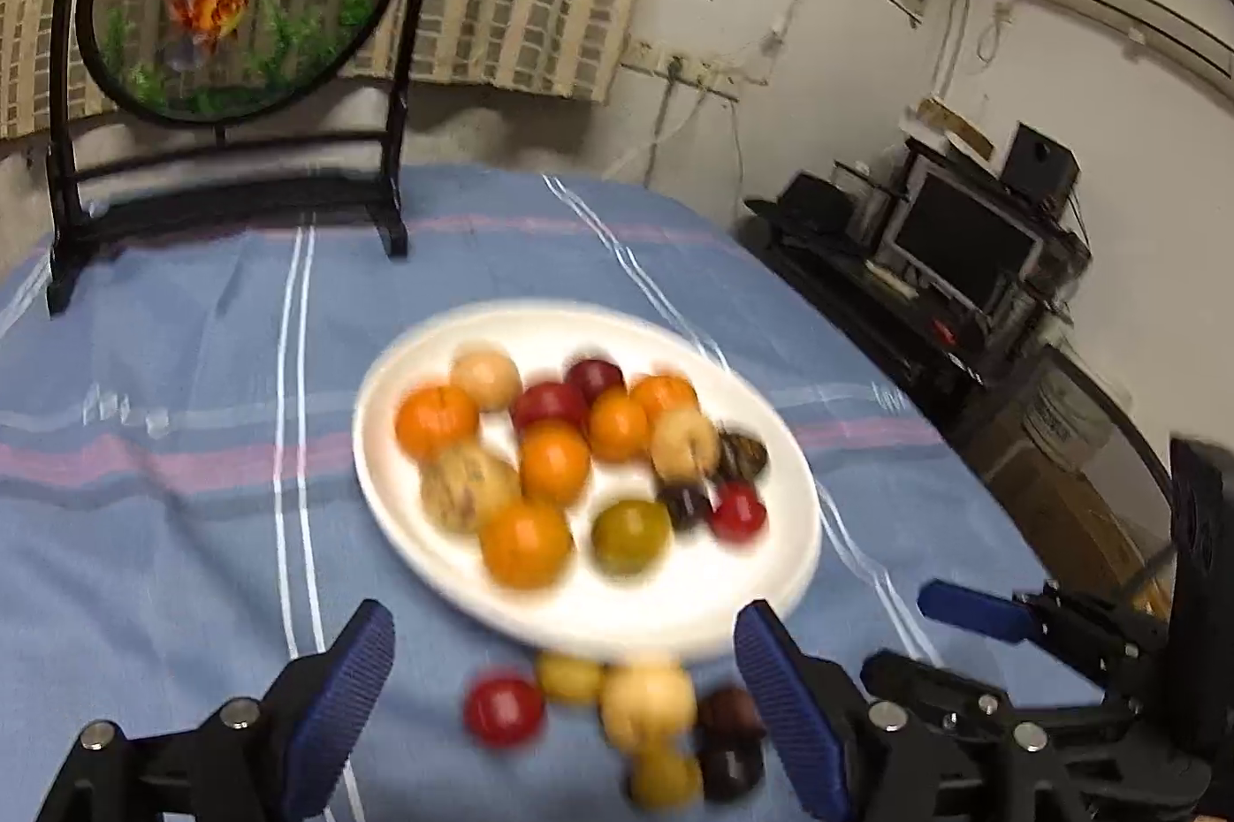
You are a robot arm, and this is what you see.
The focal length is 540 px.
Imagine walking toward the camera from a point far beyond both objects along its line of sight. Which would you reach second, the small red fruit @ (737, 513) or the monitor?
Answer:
the small red fruit
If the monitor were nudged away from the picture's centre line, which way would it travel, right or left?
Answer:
right
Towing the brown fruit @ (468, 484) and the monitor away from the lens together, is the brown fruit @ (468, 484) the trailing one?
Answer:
yes
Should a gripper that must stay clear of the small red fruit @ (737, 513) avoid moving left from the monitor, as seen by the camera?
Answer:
yes
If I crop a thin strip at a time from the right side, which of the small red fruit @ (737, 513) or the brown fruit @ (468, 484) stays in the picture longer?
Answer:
the brown fruit
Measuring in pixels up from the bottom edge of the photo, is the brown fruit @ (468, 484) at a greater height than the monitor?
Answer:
no
